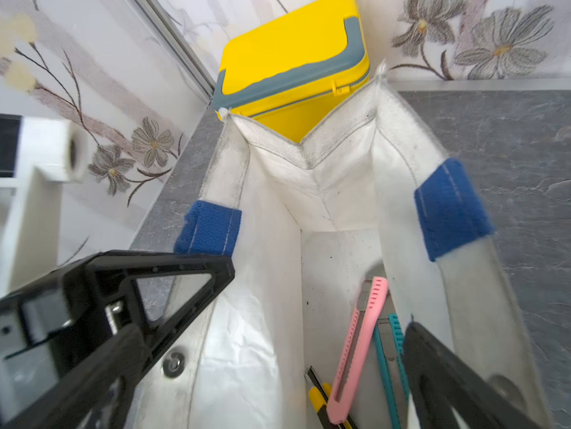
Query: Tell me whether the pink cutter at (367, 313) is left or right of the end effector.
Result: Easy: right.
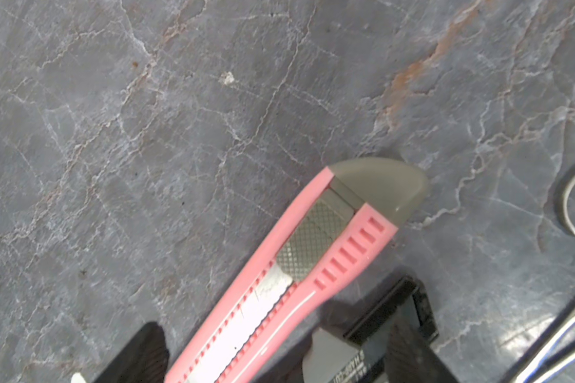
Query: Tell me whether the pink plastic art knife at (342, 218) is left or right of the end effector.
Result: Easy: right.
